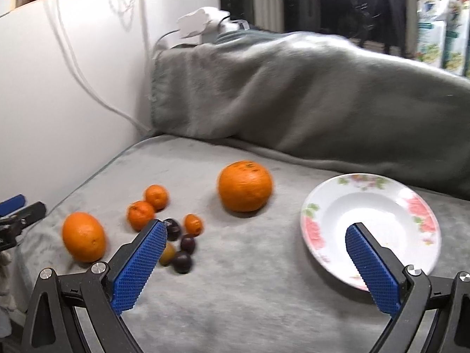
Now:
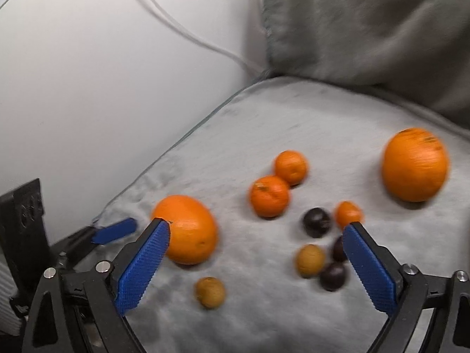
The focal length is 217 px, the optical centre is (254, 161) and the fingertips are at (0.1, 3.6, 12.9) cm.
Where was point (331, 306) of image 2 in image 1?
[184, 283]
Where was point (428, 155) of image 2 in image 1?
[246, 175]
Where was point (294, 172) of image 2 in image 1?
[157, 198]
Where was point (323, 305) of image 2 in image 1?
[177, 282]
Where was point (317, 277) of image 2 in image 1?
[172, 265]
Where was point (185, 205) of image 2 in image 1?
[84, 217]
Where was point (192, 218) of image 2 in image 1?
[89, 224]
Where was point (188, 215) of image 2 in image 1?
[86, 222]
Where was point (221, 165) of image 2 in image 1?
[112, 199]
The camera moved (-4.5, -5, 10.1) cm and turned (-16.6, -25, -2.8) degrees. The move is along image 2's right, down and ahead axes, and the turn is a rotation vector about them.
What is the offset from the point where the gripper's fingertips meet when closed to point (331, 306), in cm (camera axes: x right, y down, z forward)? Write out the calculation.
In image 1: (184, 283)
Lens distortion: too large to triangulate
Estimated depth ~ 13.5 cm
Right of the camera ~ 6.1 cm
Down from the camera ~ 11.5 cm
From the fingertips = (right, down, depth) - fingertips = (6.1, 11.5, 13.5) - (0.1, 3.6, 12.9) = (6.0, 7.9, 0.6) cm
Is that point where the fingertips would close? no
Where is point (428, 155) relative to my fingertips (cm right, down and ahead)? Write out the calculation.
In image 1: (246, 175)
Lens distortion: too large to triangulate
Estimated depth ~ 13.9 cm
Right of the camera ~ 14.6 cm
Down from the camera ~ -0.4 cm
From the fingertips = (right, down, depth) - fingertips = (14.6, -0.4, 13.9) - (0.1, 3.6, 12.9) = (14.5, -4.0, 1.0) cm
Is that point where the fingertips would close? no
